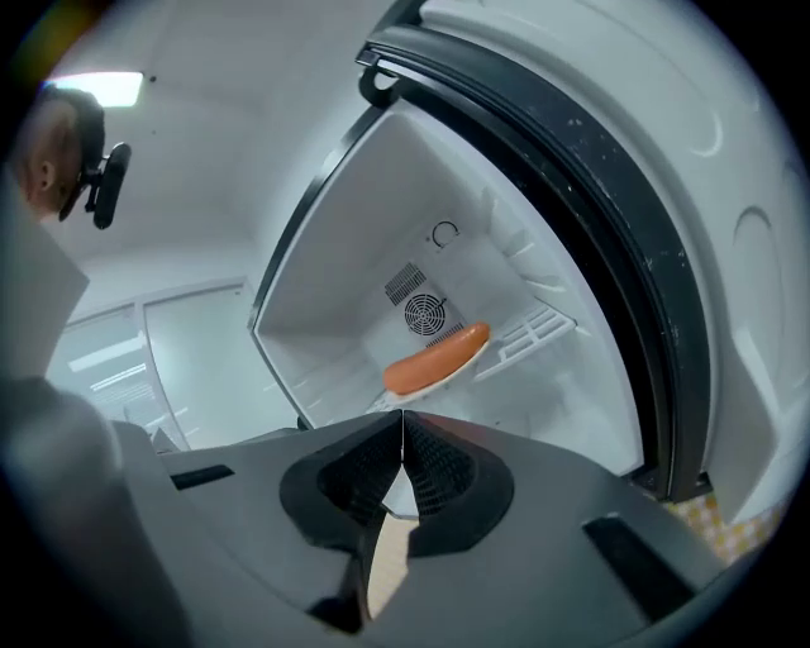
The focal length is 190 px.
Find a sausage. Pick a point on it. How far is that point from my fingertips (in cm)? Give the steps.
Where the fingertips would meet: at (393, 410), depth ≈ 10.7 cm
Sausage: at (436, 357), depth ≈ 21.9 cm
Forward = object depth − fingertip depth = 21.9 − 10.7 = 11.2 cm
Right of the fingertips ≈ 4.3 cm
Down from the fingertips ≈ -0.9 cm
Straight-line distance = √(forward² + right² + down²) = √(11.2² + 4.3² + (-0.9)²) = 12.0 cm
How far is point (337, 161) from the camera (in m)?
0.144
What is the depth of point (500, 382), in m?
0.336
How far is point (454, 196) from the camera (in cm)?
22.8
